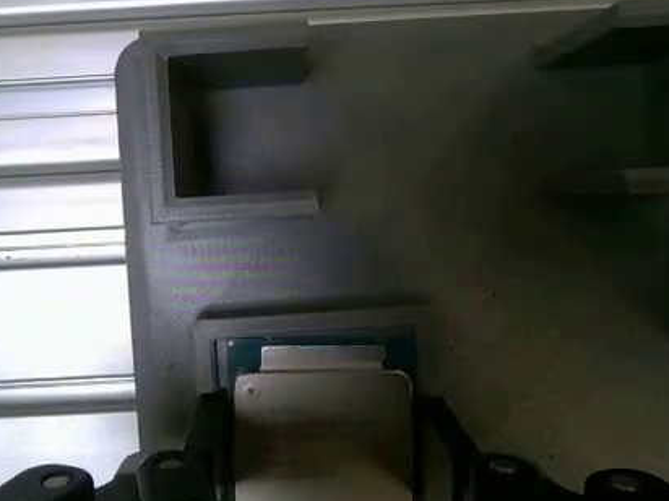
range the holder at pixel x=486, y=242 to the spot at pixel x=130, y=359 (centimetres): 9.7
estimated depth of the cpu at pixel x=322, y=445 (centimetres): 14.2
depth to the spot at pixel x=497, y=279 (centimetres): 16.7
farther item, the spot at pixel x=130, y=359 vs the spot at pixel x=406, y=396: spot at pixel x=130, y=359
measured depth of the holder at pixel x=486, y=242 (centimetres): 16.6
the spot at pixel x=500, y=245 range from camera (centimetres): 16.6
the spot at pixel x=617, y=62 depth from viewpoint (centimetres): 16.2
